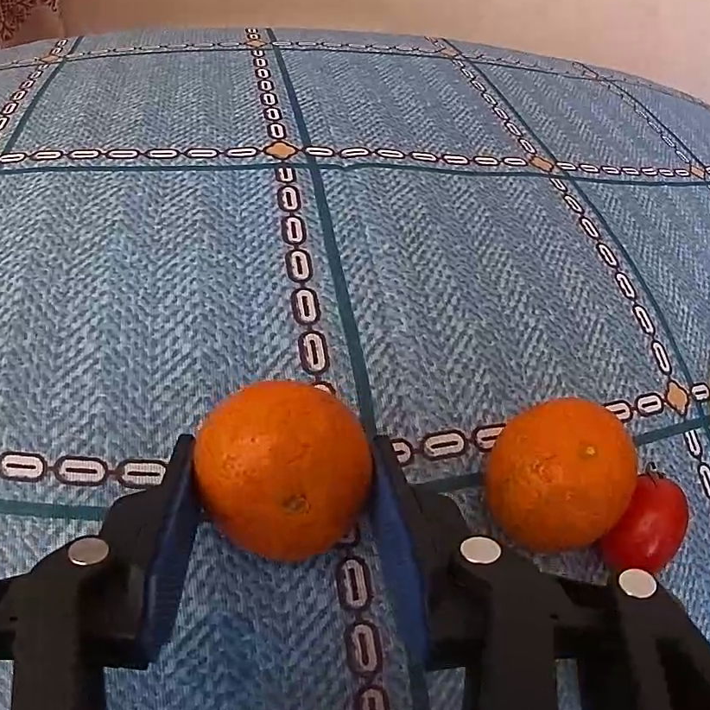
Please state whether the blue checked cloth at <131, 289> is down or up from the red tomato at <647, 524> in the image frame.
up
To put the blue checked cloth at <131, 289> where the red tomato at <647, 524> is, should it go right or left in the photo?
right
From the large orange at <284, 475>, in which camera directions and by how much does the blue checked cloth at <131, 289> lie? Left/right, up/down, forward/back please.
left 5 cm, up 4 cm and forward 6 cm
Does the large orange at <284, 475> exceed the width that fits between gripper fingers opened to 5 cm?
no
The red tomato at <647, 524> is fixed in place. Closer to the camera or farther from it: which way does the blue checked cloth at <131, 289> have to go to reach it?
closer
